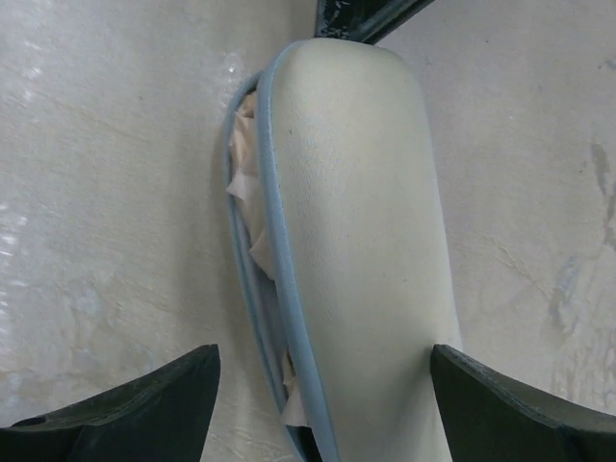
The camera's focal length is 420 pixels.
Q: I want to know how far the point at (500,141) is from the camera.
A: Maybe 9.0 inches.
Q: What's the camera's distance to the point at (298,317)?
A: I'd estimate 5.2 inches.
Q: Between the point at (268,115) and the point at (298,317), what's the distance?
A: approx 2.5 inches
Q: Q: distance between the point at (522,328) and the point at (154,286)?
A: 7.8 inches or so.
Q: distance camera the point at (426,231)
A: Roughly 5.9 inches.
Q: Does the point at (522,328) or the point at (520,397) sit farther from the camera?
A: That would be the point at (522,328).
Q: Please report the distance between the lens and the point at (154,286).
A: 6.9 inches from the camera.
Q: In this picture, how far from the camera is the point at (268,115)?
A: 5.1 inches from the camera.
